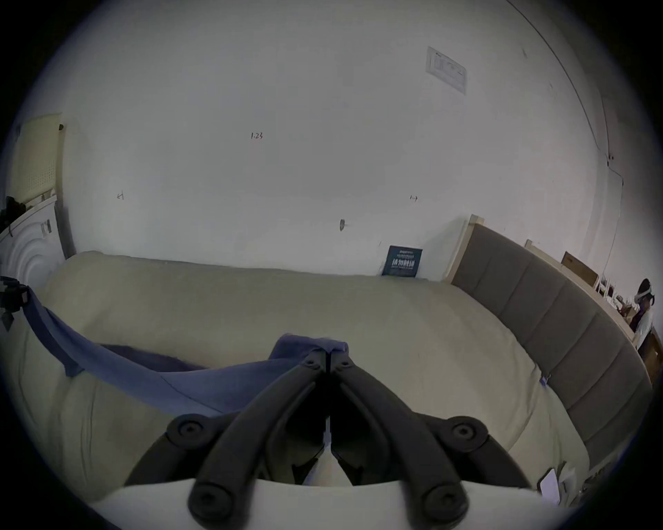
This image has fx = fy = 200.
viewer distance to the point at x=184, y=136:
45.3 cm.
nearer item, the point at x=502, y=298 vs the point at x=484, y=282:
The point at x=502, y=298.
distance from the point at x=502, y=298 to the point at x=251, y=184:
98.8 cm.
